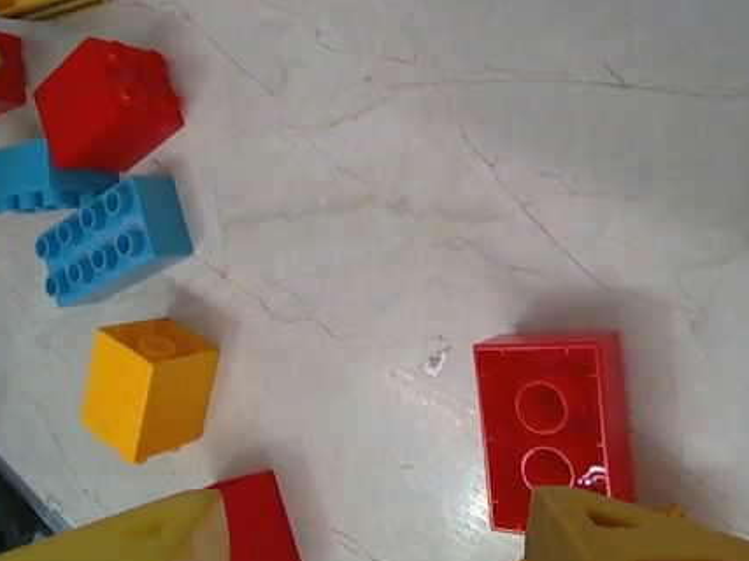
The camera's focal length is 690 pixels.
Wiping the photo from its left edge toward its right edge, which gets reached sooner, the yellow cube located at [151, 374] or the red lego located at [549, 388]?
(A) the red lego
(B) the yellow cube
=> (B) the yellow cube
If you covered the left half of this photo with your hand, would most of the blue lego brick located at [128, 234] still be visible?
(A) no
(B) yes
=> (A) no
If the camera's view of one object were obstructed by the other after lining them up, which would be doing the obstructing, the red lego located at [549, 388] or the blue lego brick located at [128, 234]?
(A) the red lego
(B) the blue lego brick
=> (A) the red lego
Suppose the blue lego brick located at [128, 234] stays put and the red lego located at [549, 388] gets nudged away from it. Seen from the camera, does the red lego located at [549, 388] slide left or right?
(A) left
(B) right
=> (B) right
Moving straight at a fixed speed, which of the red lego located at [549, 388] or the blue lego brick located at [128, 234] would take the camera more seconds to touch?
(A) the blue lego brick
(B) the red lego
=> (A) the blue lego brick
